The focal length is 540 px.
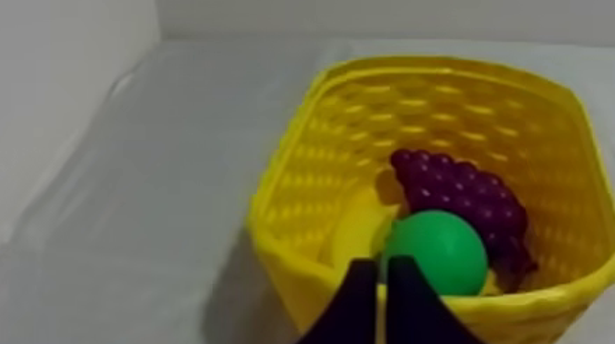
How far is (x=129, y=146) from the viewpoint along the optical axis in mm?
555

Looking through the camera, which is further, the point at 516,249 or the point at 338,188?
the point at 338,188

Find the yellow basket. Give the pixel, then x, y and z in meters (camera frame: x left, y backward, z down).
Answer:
(319, 118), at (-0.008, -0.372, -0.037)

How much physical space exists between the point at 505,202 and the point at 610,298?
0.107 metres

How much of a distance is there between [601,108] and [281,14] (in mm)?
432

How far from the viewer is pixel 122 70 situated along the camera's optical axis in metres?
0.663

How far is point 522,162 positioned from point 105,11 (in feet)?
1.658

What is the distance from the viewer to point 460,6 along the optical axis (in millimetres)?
661

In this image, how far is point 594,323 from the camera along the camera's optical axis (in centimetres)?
32.0

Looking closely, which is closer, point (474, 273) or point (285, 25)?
point (474, 273)

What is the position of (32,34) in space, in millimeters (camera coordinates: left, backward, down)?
(278, -479, -133)

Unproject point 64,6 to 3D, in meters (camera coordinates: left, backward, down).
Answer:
(0.268, -0.528, -0.175)

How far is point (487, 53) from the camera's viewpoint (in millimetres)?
651

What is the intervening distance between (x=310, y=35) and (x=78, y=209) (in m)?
0.399

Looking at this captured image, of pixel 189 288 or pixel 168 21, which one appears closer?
pixel 189 288

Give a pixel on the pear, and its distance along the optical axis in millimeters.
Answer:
(435, 252), 298 millimeters

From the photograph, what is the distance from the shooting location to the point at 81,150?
0.561 meters

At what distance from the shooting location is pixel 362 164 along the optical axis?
0.411 m

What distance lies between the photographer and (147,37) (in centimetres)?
72.2
